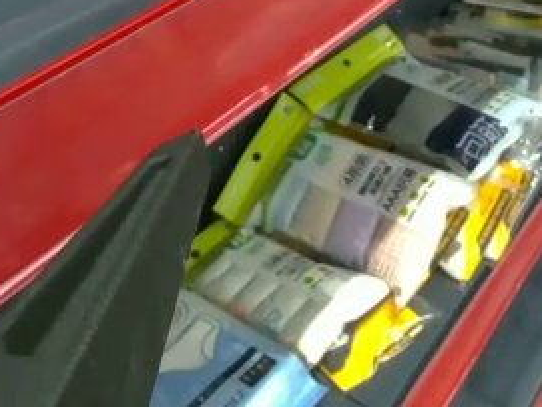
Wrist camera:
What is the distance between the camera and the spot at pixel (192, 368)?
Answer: 21.8 inches
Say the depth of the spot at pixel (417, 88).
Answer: 26.8 inches
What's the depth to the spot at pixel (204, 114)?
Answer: 8.0 inches
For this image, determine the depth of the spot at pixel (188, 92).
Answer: 7.8 inches
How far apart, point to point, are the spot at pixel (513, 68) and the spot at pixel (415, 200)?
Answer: 11.4 inches
